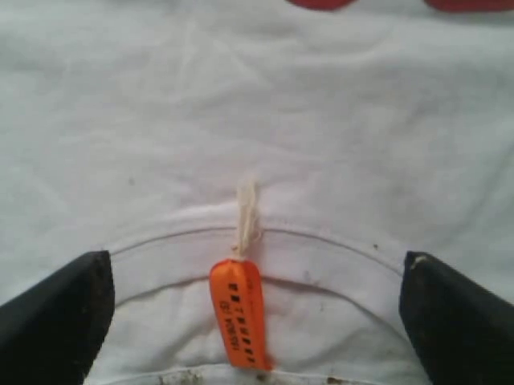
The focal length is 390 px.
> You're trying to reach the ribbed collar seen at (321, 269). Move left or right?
Right.
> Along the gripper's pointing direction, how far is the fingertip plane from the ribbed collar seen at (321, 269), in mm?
About 24 mm.
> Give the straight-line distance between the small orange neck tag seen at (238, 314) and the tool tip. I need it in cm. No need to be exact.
About 2 cm.
